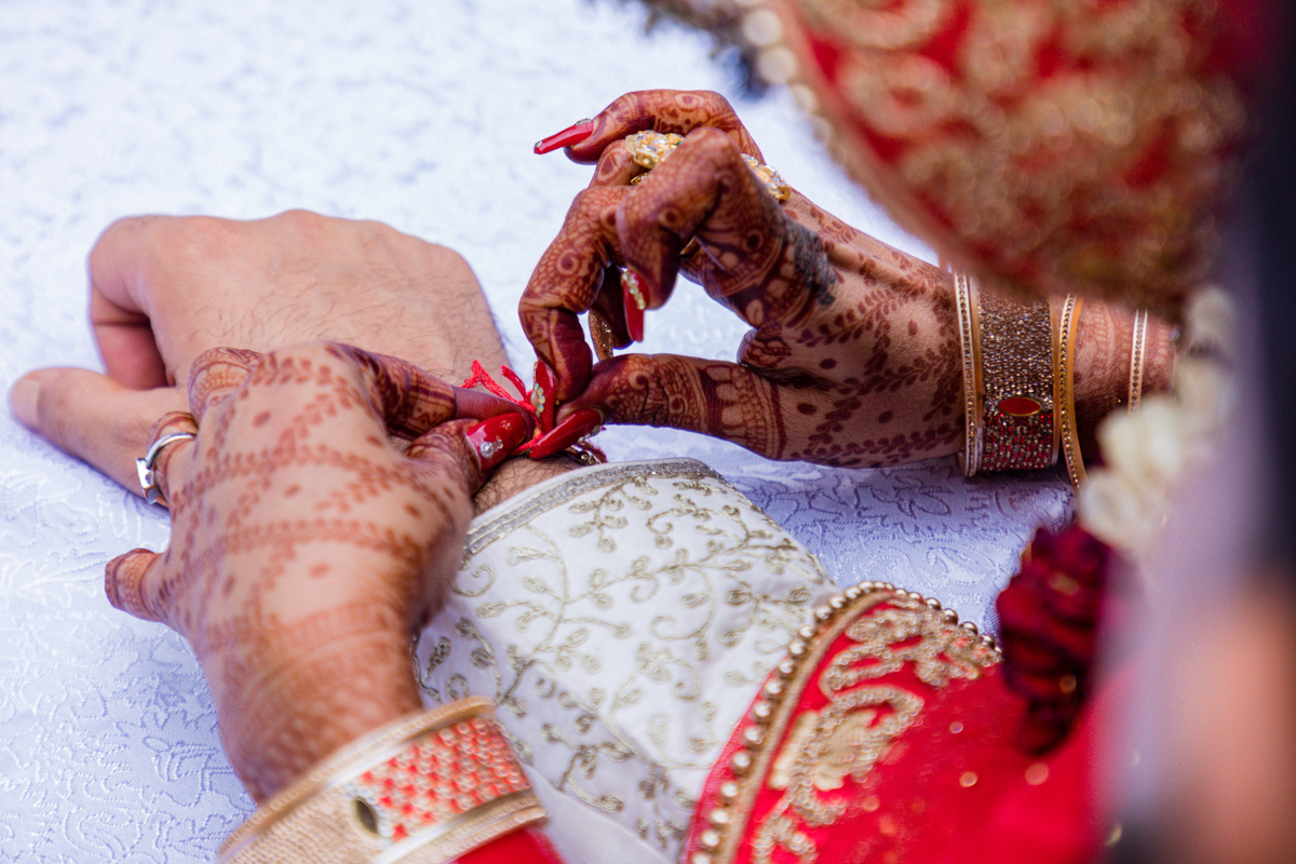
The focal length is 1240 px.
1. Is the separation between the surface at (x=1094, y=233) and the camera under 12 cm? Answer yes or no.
No.
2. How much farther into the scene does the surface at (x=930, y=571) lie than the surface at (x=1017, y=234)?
24.5 cm.
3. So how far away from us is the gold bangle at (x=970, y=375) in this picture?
41.9 cm.
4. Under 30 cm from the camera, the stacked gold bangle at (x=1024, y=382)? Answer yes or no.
No.
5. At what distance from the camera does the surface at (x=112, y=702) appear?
41.7 cm.
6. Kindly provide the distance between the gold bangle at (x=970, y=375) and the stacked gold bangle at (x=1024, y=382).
1.8 cm.
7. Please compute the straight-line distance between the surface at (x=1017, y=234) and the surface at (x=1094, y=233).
1.3 cm.
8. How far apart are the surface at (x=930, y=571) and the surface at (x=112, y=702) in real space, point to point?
29.1 cm.
